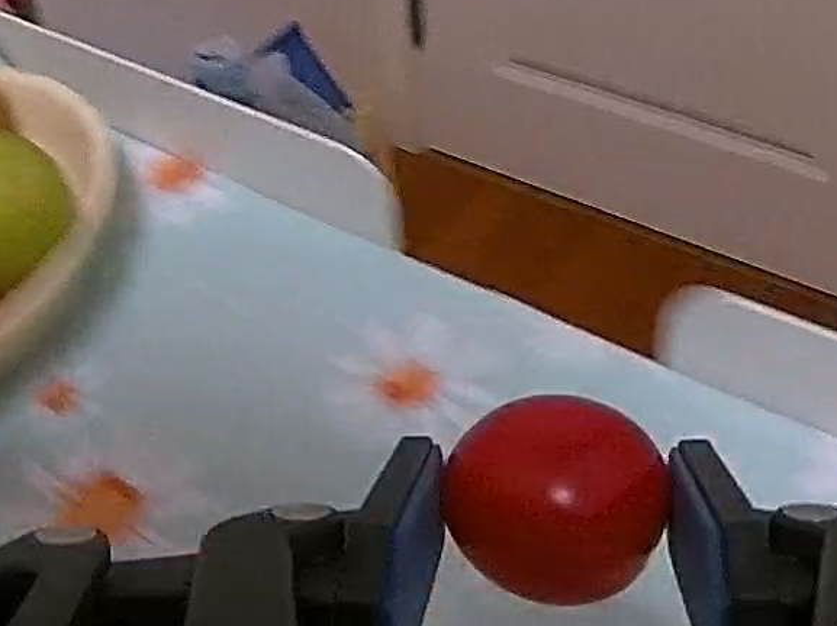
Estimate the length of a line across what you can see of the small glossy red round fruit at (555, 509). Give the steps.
Actual size ≈ 2.7 cm
Endpoints: (555, 396), (555, 603)
Size in pixels = 603 - 396 = 207 px
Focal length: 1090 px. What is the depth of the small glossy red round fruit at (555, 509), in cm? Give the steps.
Depth = focal length × actual size / size in pixels = 1090 × 2.7 / 207 = 14.2 cm
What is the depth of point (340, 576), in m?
0.097
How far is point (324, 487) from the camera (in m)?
0.302
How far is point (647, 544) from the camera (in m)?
0.134
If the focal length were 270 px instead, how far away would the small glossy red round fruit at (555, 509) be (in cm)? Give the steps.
Depth = focal length × actual size / size in pixels = 270 × 2.7 / 207 = 3.5 cm
